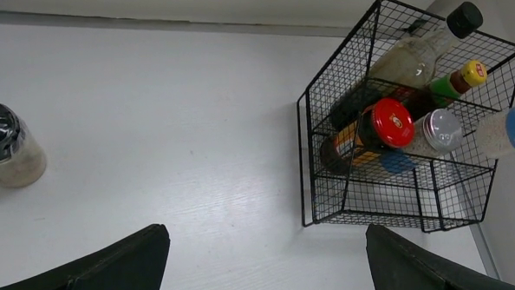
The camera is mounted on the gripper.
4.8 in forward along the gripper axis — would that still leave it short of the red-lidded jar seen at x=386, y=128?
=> Yep
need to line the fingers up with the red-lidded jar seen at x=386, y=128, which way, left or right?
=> Right
